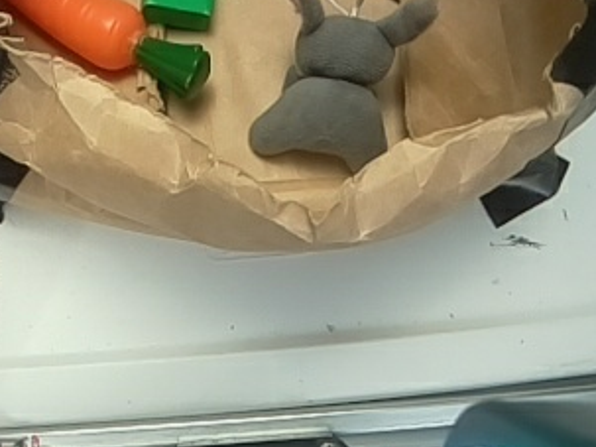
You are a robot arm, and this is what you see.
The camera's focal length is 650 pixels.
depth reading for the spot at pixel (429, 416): 29.1 cm
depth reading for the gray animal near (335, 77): 26.1 cm
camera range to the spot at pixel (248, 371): 28.2 cm
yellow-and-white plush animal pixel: yellow-and-white plush animal not visible
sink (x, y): can't see any sink
